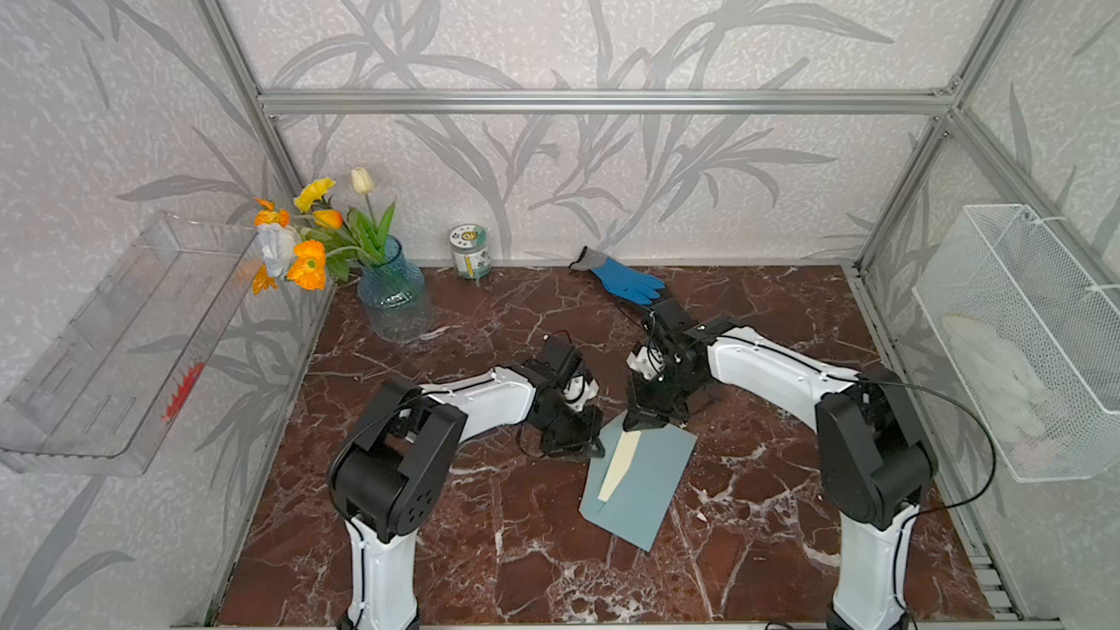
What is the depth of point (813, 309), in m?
1.16
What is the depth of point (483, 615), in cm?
79.4
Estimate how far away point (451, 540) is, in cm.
86.1
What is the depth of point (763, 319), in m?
1.15
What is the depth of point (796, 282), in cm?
120.7
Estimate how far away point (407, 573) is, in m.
0.61
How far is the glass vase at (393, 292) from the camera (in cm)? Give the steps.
Endpoints: (361, 301), (425, 283)
True size ≈ 11.7 cm
Apparent size = √((425 - 361)² + (301 - 283)²) = 66 px
Focal length ≈ 560 px
Depth = focal length × true size / apparent size = 560 × 11.7 / 66 = 99.3 cm
